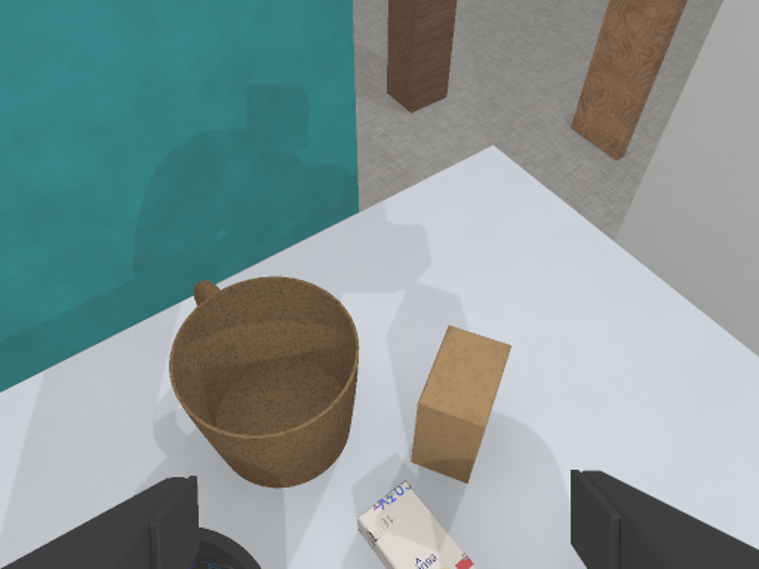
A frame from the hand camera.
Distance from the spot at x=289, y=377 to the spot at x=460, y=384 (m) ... 0.109
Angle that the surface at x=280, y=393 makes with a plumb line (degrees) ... 90
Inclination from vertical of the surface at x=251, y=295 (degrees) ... 3
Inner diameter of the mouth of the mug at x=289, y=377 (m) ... 0.079
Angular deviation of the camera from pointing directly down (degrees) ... 38
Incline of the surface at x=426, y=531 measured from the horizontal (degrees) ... 0
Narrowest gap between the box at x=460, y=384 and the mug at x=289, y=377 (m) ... 0.029
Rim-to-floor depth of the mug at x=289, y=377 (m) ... 0.066
